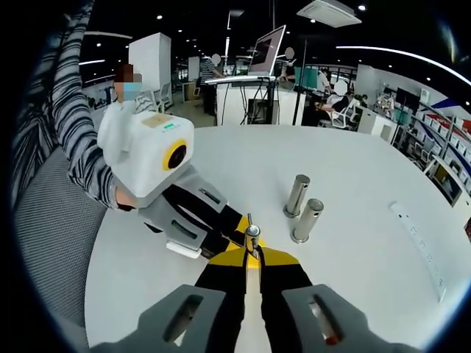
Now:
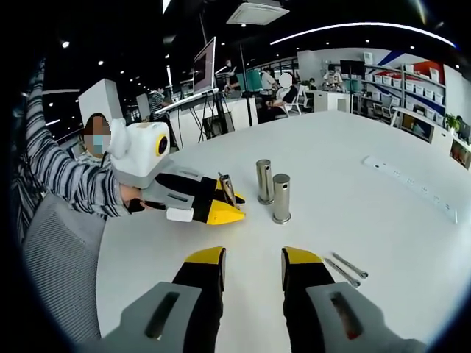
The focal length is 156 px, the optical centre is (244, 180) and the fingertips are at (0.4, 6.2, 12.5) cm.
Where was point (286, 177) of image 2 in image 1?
[320, 205]
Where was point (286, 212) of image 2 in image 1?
[306, 234]
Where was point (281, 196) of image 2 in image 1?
[308, 220]
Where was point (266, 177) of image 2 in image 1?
[300, 194]
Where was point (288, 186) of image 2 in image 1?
[318, 214]
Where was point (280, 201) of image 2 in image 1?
[306, 223]
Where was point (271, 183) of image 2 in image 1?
[303, 203]
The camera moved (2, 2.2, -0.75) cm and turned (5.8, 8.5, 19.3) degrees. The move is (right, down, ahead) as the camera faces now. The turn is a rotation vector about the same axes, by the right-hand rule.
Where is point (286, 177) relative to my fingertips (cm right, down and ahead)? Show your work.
Same point in image 1: (320, 205)
Lens distortion: small
Without the rotation = (320, 205) rotated by (-5.8, -8.5, -19.3) degrees = (300, 197)
Parallax in y = 197 - 177 = 20 px
Pixels from centre = 197 - 180 = 17 px
Depth = (focal length * move down - pixels from centre * move ahead) / parallax = (156 * 2.2 - 17 * (-0.75)) / 20 = (343.2 - (-12.75)) / 20 = 355.95 / 20 = 17.8 cm
Right of the camera = (x - centre x) * depth / focal length = (286 - 244) * 17.8 / 156 = 4.8 cm
Down from the camera = (y - centre y) * depth / focal length = (177 - 180) * 17.8 / 156 = -0.3 cm
Offset = (right, down, depth) - fingertips = (4.8, -0.3, 17.8) - (0.4, 6.2, 12.5) = (4.4, -6.5, 5.3) cm
Is that point where the fingertips would close? no
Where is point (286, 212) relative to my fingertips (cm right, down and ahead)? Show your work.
Same point in image 1: (306, 234)
Lens distortion: too large to triangulate
Estimated depth ≈ 19.0 cm
Right of the camera ≈ 5.3 cm
Down from the camera ≈ 4.1 cm
Offset = (right, down, depth) - fingertips = (5.3, 4.1, 19.0) - (0.4, 6.2, 12.5) = (4.9, -2.1, 6.5) cm
Is that point where the fingertips would close? no
